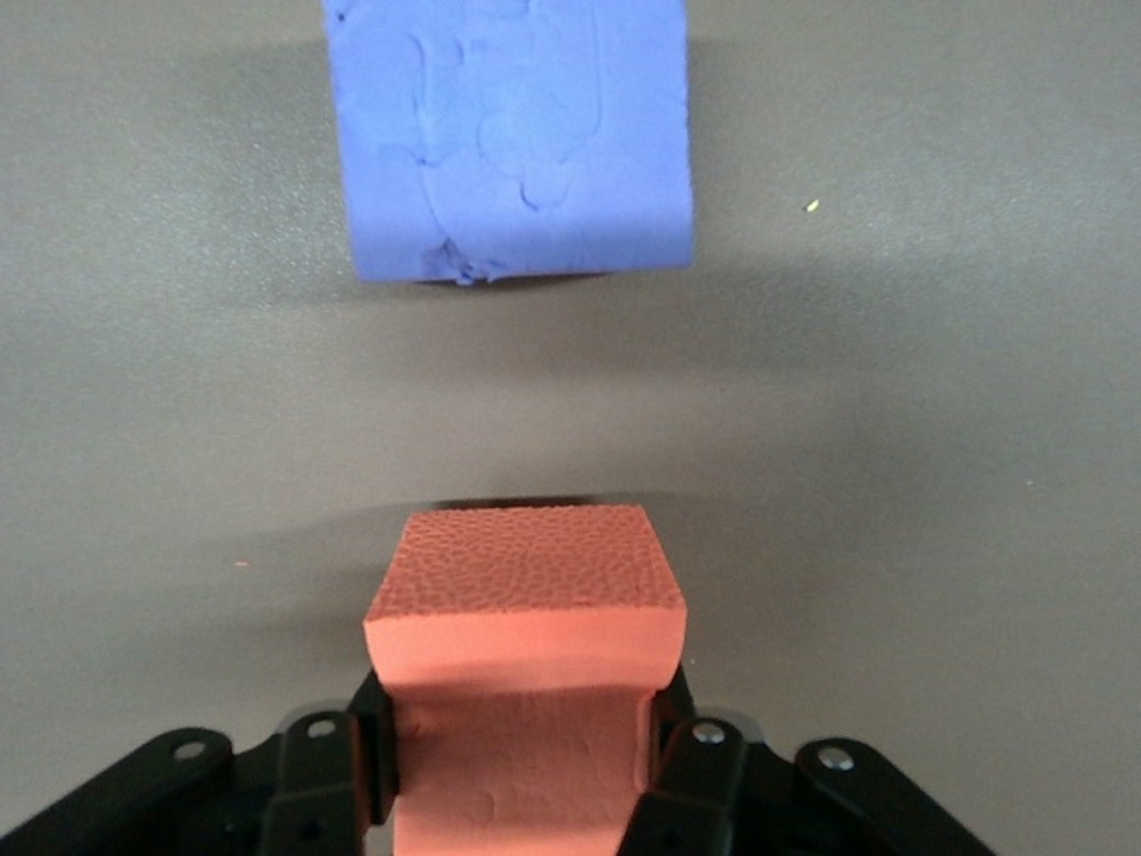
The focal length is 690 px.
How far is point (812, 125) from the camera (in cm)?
18.2
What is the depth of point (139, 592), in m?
0.19
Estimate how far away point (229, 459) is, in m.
0.18
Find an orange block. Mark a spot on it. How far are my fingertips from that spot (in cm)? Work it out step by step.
Where the fingertips would meet: at (532, 697), depth ~ 16.4 cm
Orange block: at (525, 628), depth ~ 12.6 cm
Ahead = object depth - fingertip depth = 12.6 - 16.4 = -3.8 cm
Right of the fingertips ~ 0.1 cm
Down from the fingertips ~ -2.7 cm
Distance = sqrt(ahead**2 + right**2 + down**2) = sqrt((-3.8)**2 + 0.1**2 + (-2.7)**2) = 4.7 cm
